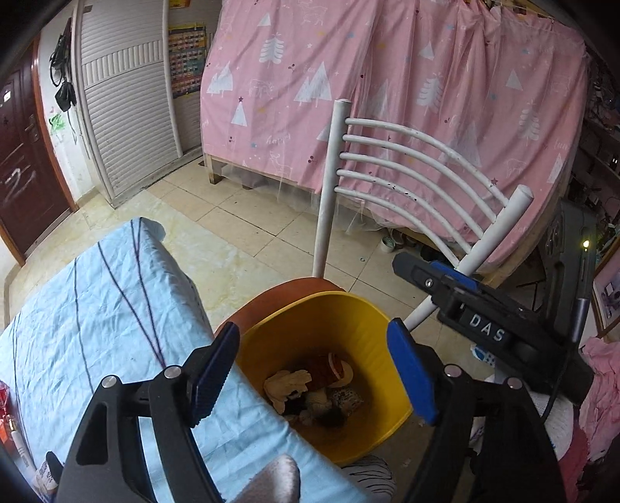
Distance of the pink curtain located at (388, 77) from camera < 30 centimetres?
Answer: no
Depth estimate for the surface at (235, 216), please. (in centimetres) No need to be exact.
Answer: about 139 centimetres
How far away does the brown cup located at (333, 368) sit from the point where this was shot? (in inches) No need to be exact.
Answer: about 16 inches
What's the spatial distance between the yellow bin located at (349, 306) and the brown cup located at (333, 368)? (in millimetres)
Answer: about 136 millimetres
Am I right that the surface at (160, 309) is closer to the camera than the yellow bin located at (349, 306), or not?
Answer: yes
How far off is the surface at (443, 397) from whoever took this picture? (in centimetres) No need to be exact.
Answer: about 6 centimetres
